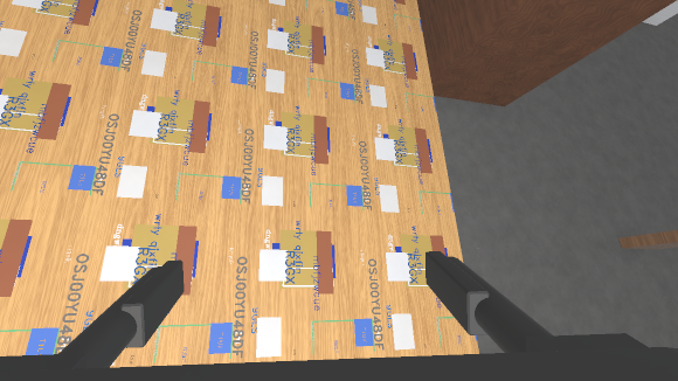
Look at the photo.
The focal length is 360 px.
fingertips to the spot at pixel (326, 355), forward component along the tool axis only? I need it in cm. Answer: Approximately 27.8 cm.
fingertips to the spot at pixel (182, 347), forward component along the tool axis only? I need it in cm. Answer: Approximately 24.5 cm.
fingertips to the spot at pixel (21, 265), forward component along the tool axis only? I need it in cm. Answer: Approximately 23.9 cm.
